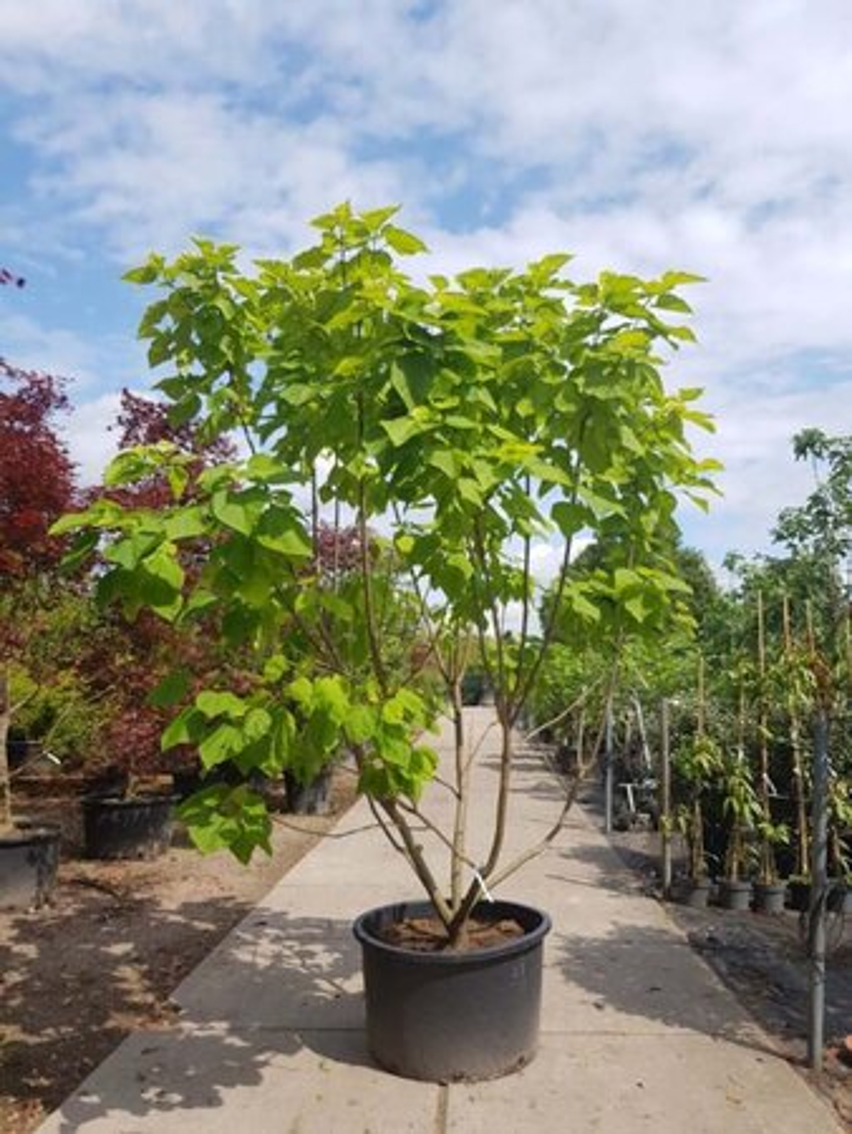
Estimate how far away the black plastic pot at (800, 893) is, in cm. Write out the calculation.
Edge pixels: (800, 877), (800, 912)
Real size ~ 21.9 cm
Size in pixels = 912 - 877 = 35 px
Focal length ~ 990 px
Depth = focal length * real size / size in pixels = 990 * 21.9 / 35 = 619.5 cm
